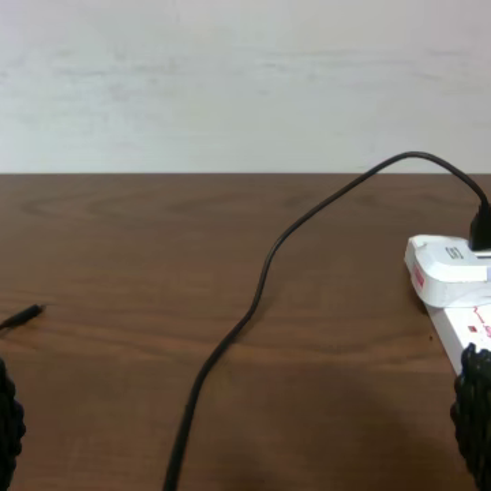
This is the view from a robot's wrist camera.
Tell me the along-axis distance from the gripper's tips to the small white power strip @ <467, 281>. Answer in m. Close to 0.200 meters.
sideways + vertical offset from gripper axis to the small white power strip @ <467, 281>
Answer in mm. Go 167 millimeters to the right and 82 millimeters down.
